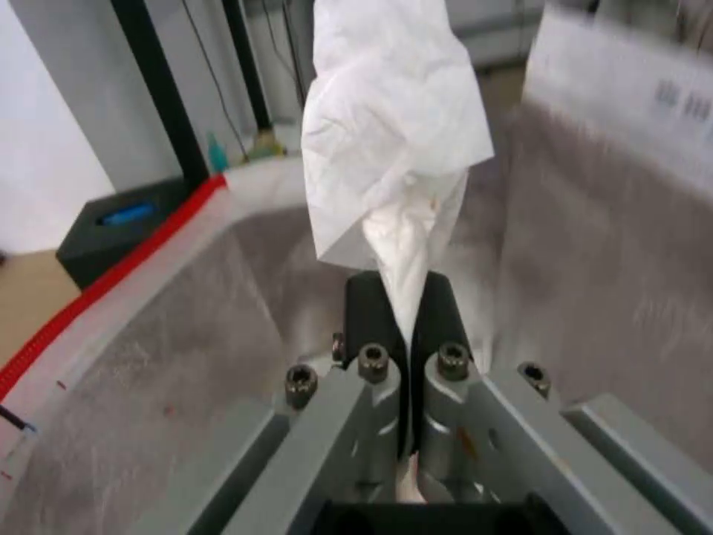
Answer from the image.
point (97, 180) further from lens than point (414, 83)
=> Yes.
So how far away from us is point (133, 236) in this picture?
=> Roughly 59.5 centimetres from the viewpoint.
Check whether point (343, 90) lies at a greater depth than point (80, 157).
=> No.
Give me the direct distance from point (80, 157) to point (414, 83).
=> I get 79.9 centimetres.
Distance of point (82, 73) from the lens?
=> About 66.8 centimetres.
